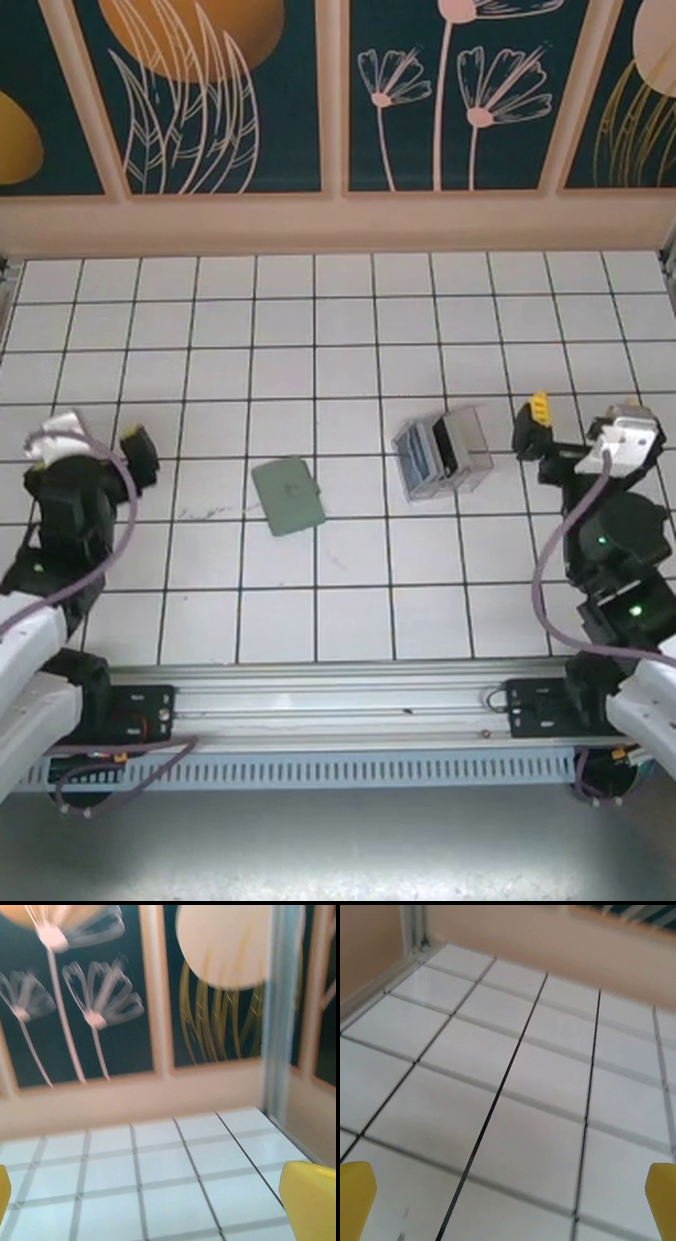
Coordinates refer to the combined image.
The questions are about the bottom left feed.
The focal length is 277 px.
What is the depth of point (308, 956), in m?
0.515
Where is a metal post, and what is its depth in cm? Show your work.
Position in the image: (278, 1010)
Opposite edges: (264, 1015), (294, 1017)
Apparent size = √((294 - 264)² + (1017 - 1015)²) = 30 px
Real size ≈ 6.0 cm
Depth = focal length · real size / apparent size = 277 · 6.0 / 30 = 55.4 cm
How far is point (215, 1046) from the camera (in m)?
0.622
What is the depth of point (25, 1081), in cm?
60.8
